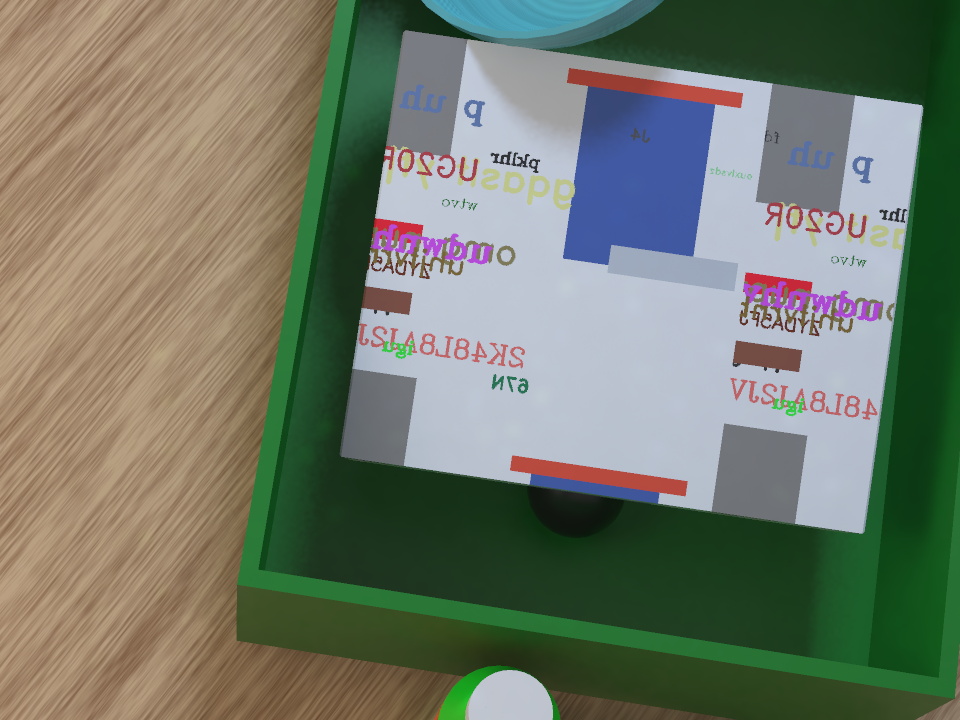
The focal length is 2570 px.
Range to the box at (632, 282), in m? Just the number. 0.960
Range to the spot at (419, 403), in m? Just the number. 0.957
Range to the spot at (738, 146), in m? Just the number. 0.962
